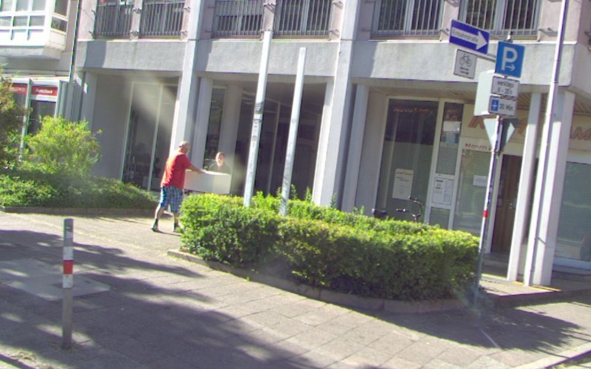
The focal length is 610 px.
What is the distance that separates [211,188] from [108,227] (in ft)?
6.46

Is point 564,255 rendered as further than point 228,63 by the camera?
No

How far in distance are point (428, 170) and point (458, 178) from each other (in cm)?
66

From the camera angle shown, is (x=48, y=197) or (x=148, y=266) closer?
(x=148, y=266)

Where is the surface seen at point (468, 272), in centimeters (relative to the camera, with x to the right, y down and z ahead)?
(232, 114, 816)

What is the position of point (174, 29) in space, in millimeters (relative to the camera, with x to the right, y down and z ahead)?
(-3025, -3733, 15170)

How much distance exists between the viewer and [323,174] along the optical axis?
12.4m

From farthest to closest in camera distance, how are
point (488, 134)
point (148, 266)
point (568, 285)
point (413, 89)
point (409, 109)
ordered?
point (409, 109), point (488, 134), point (413, 89), point (568, 285), point (148, 266)

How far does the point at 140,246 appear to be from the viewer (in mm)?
9147

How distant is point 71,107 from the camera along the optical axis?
54.5ft

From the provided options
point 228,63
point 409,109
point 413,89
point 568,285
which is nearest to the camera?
point 568,285

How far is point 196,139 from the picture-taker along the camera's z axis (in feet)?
47.0

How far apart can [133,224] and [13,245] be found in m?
3.77

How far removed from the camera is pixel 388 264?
7102 millimetres

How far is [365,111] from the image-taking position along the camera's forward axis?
12.3 meters

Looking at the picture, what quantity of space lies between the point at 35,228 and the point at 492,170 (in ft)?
29.3

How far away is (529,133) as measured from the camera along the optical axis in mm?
10415

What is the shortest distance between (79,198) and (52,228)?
2.24m

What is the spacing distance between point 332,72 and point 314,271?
603 cm

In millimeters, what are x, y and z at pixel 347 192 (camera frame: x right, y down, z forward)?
(1045, 145, 12195)

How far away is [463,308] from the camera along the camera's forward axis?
8.04 m

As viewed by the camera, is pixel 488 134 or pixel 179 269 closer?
pixel 179 269

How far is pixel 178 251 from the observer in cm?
863
